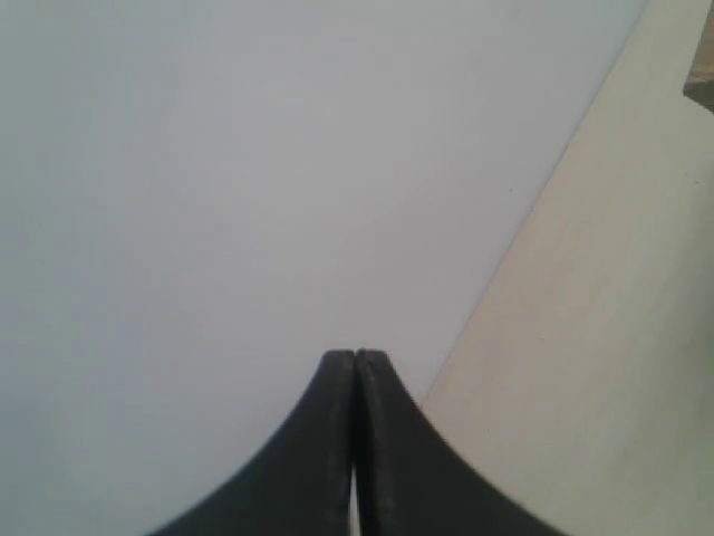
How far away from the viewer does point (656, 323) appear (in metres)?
0.39

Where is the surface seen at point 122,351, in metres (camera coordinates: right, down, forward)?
(-0.297, 0.138, 0.706)

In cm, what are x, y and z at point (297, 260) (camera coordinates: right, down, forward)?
(-7.1, 2.2, 67.8)

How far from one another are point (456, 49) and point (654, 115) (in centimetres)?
21.2

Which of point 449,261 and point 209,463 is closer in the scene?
point 449,261

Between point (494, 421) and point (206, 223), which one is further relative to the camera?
point (206, 223)

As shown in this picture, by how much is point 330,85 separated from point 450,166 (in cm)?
16.7

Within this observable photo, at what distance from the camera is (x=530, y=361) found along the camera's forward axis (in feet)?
1.75

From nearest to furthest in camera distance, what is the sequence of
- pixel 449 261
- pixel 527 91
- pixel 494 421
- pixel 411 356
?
pixel 494 421
pixel 527 91
pixel 449 261
pixel 411 356

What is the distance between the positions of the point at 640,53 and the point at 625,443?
0.40 m

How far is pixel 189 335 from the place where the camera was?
2.313 feet

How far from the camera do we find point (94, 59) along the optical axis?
1.912 feet

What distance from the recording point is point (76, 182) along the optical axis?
2.060 ft

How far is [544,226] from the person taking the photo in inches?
24.42

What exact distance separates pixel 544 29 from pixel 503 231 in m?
0.23

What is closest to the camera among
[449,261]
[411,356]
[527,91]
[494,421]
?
[494,421]

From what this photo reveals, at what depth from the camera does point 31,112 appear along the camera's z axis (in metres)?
0.60

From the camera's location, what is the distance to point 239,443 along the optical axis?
771mm

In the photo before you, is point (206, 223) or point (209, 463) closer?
point (206, 223)

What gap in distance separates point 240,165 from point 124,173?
0.13 metres

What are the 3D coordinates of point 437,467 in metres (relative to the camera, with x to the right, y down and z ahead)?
(0.011, 0.030, 0.074)

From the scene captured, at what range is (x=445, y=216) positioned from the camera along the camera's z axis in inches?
26.34

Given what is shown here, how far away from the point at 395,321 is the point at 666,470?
40.9 centimetres
